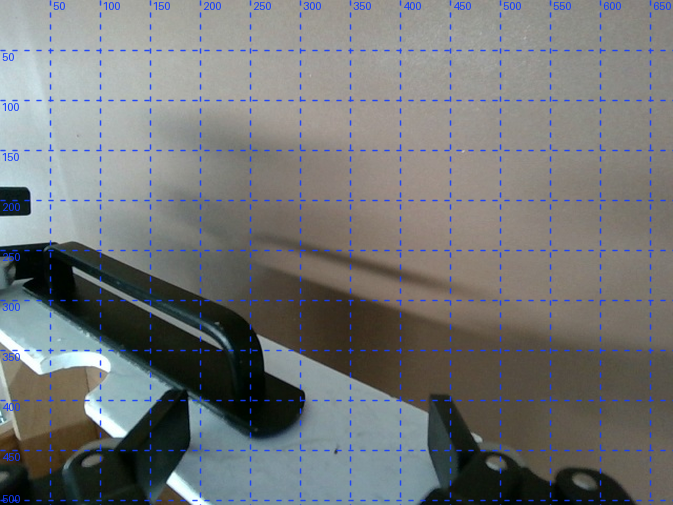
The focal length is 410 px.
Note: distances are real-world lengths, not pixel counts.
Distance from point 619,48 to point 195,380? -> 0.237m
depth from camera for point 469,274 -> 0.250m
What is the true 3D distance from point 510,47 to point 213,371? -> 0.212m
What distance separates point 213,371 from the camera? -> 0.179m
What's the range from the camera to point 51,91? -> 0.479m
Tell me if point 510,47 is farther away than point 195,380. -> yes
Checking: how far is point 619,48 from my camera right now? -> 0.180m
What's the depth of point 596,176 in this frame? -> 0.198m
